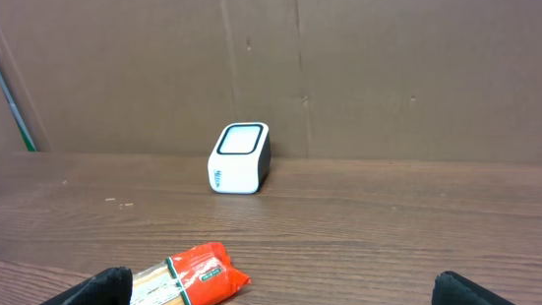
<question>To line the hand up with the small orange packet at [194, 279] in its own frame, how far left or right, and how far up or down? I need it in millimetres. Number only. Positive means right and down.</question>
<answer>[-90, 163]</answer>
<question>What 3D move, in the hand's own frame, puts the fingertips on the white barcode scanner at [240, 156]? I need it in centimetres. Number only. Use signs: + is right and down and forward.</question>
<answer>[-7.3, 13.2, 42.1]</answer>
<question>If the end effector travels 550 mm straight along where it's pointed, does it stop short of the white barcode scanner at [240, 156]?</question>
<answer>No</answer>
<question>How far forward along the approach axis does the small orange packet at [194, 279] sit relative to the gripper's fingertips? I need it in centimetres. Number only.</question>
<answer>17.2</answer>
